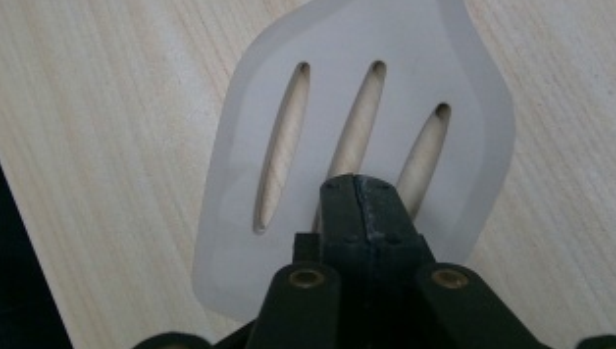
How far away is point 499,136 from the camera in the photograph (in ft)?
0.36

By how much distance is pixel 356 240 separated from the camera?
0.07 metres

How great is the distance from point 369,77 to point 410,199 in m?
0.04

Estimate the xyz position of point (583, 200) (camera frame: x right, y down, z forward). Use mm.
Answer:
(70, 7, 105)

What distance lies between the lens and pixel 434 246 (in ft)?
0.35

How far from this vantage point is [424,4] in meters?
0.12

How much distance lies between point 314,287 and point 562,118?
0.08m

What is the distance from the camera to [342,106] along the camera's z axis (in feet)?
0.38

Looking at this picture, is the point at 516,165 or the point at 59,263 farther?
the point at 59,263

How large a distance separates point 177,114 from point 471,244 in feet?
0.29

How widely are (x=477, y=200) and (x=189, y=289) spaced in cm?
8.3

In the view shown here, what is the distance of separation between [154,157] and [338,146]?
0.05m

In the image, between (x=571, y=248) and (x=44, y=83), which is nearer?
(x=571, y=248)

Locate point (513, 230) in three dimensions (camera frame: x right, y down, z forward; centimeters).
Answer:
(5.3, 1.4, 10.8)

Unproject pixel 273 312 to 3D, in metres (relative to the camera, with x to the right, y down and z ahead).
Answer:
(-0.005, 0.020, 0.060)

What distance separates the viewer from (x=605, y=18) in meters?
0.11

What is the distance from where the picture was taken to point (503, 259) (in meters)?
0.11

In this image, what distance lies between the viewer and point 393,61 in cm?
11.5

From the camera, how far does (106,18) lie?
13.1 cm

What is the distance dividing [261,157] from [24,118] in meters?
0.08
